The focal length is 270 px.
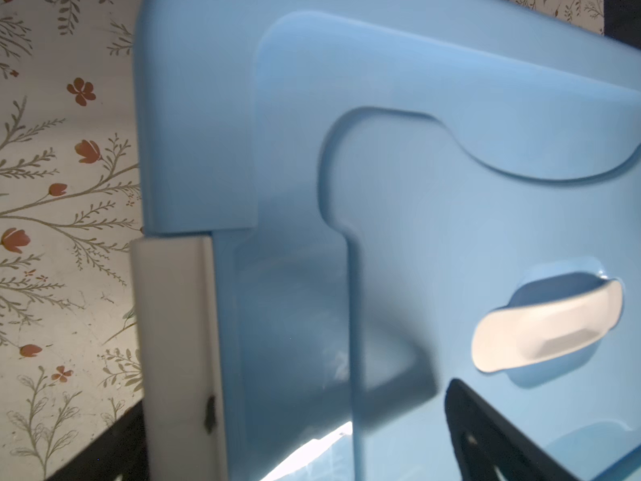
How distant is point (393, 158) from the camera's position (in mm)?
88

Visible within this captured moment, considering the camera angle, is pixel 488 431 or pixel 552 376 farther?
pixel 552 376

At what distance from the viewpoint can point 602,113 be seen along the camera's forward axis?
12.9 cm

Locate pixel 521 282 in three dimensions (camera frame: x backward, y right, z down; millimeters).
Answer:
(-118, 84, 17)

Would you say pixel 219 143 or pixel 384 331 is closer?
pixel 219 143

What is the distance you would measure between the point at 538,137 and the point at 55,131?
28.9 centimetres

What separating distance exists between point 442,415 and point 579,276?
0.304ft

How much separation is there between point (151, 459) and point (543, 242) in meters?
0.155

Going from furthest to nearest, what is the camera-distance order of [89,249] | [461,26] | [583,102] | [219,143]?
[89,249] → [583,102] → [461,26] → [219,143]

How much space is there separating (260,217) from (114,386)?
0.234 metres

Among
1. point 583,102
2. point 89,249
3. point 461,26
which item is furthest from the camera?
point 89,249

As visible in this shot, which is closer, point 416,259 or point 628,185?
point 416,259

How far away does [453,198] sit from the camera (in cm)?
10.0

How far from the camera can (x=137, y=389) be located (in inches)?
8.56

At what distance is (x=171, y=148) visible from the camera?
0.060 metres

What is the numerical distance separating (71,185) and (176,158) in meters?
0.201

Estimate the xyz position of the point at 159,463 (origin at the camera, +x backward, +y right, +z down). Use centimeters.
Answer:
(-6.1, -3.7, 4.8)

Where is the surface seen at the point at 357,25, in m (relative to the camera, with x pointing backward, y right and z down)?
(-0.077, 0.010, -0.056)

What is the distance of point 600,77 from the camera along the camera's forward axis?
12.4 cm

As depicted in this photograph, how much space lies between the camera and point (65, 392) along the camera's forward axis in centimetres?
19.8

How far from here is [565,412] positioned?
13.9 centimetres

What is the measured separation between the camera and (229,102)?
0.211ft
